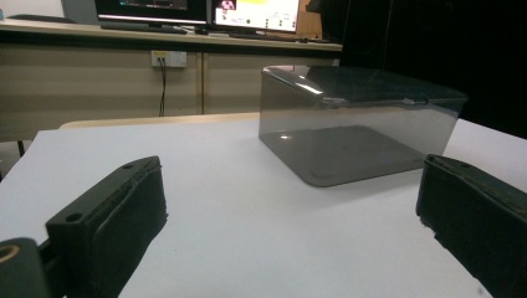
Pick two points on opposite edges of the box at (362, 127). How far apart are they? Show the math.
True span ≈ 25.4 cm
Edge pixels: (260, 123), (451, 132)
Span in pixels = √((451 - 260)² + (132 - 123)²) = 191 px
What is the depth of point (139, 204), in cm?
7.7
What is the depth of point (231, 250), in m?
0.208
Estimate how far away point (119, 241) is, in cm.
6.7
